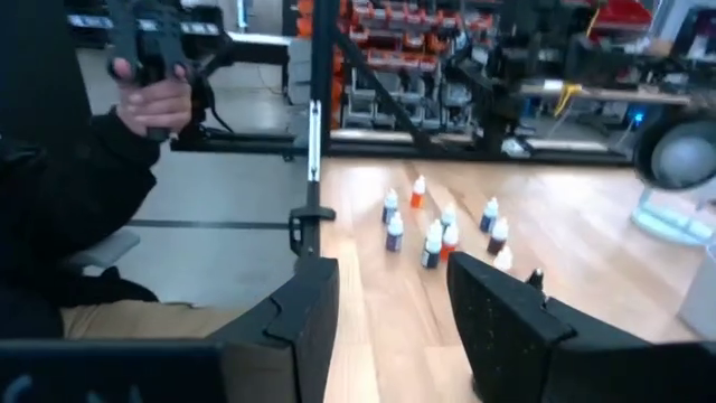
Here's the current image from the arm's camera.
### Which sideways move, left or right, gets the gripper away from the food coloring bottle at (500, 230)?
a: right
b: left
b

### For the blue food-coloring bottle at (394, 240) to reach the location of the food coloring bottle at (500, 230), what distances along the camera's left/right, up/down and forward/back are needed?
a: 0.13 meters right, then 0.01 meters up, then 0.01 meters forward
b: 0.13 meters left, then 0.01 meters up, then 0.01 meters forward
a

